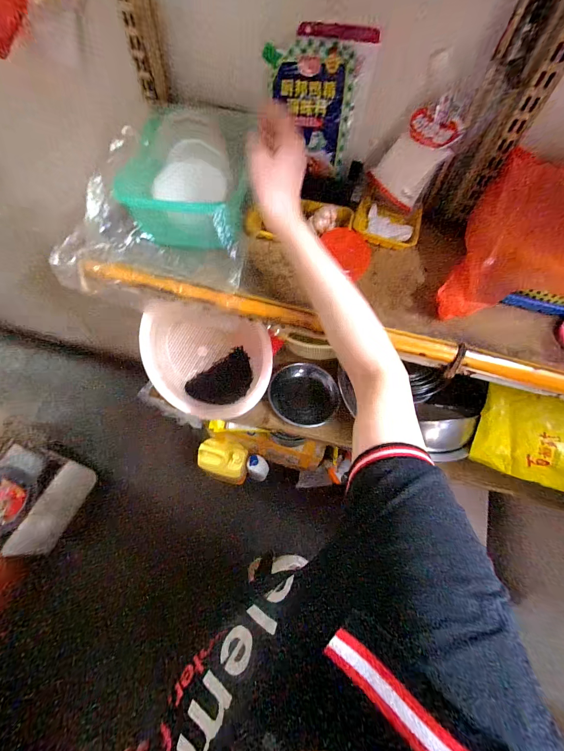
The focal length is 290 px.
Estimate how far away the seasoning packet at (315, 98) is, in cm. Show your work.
Opposite edges: (329, 41), (330, 173)
True size ≈ 22.8 cm
Size in pixels = √((330 − 329)² + (173 − 41)²) = 132 px
Depth = focal length × true size ÷ size in pixels = 290 × 22.8 ÷ 132 = 50.1 cm
